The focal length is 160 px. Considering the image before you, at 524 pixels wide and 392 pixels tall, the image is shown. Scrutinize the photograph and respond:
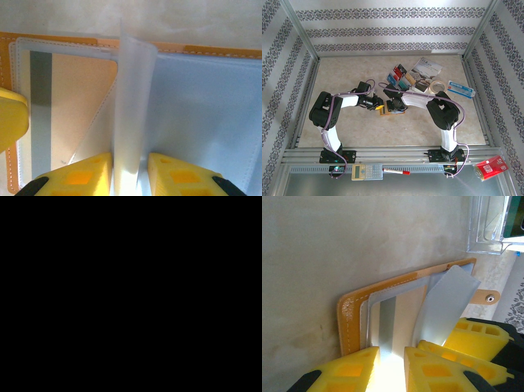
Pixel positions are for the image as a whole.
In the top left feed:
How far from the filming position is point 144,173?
9.4 centimetres

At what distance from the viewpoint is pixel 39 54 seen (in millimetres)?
91

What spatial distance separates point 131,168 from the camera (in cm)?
9.2

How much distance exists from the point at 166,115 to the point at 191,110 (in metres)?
0.013

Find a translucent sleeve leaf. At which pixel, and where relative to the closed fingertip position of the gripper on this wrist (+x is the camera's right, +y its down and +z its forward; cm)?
(133, 102), offset (0.0, -3.4, -1.1)

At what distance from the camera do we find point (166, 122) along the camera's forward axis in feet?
0.280

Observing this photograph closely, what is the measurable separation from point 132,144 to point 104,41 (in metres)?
0.057

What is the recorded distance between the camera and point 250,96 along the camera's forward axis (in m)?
0.076

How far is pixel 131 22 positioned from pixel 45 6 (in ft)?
0.156

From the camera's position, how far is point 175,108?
0.083m

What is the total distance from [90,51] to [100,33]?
11 millimetres

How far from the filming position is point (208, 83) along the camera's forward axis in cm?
7.8

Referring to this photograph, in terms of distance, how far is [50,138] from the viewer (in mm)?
101

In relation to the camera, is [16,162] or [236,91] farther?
[16,162]

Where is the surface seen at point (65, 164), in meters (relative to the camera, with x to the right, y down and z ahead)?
(-0.042, 0.041, 0.103)

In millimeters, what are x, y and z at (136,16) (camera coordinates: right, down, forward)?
(2, -41, 79)
